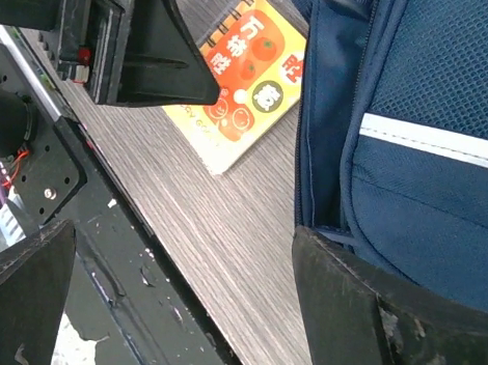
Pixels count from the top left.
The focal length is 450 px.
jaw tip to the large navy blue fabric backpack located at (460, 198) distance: 10cm
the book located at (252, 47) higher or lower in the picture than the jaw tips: higher
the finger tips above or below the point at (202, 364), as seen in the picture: above
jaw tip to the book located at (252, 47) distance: 20cm
